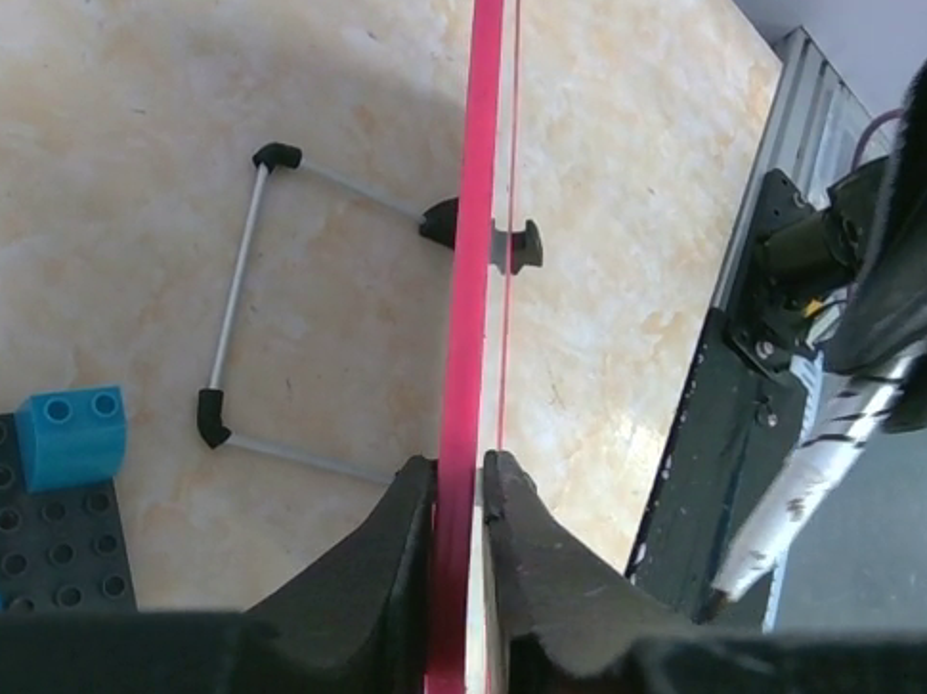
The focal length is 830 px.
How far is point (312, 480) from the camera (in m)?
0.385
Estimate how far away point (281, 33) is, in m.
0.440
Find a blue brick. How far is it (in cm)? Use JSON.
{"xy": [71, 421], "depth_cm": 29.0}
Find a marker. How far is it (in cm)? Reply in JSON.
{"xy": [819, 461], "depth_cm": 15.7}
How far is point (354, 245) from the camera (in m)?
0.433
